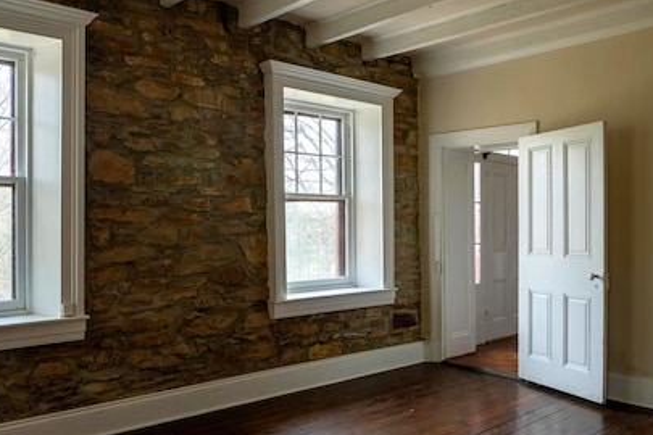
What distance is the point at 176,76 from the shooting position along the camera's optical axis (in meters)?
3.93

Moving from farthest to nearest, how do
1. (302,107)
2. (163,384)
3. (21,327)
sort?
(302,107) → (163,384) → (21,327)

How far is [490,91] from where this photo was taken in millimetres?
4928

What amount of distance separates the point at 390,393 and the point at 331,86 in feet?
8.17

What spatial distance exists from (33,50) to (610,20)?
3.87 metres

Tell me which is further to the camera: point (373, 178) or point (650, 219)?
point (373, 178)

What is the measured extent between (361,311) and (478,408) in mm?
1340

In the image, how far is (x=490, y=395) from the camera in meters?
4.31

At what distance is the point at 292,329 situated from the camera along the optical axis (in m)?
4.52

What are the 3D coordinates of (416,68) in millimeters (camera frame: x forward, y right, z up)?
(5448, 866, 1422)

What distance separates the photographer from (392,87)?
17.1 ft

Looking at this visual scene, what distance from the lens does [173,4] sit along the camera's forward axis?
3.81 metres

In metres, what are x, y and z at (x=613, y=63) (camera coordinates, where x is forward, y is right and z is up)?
(4.13, 2.12, 1.14)

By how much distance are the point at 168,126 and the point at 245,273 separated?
1.16 m

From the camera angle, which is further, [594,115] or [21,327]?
[594,115]

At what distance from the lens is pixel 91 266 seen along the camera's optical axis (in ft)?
11.7

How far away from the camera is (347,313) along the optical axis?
488 cm

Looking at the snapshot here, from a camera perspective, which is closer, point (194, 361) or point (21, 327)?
point (21, 327)

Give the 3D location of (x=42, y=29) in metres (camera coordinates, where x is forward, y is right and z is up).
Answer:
(3.37, -1.60, 1.06)

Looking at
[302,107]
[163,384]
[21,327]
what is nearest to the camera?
[21,327]

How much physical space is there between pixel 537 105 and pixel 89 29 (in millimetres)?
3311

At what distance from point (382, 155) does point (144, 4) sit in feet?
7.46

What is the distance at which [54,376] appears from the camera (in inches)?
136
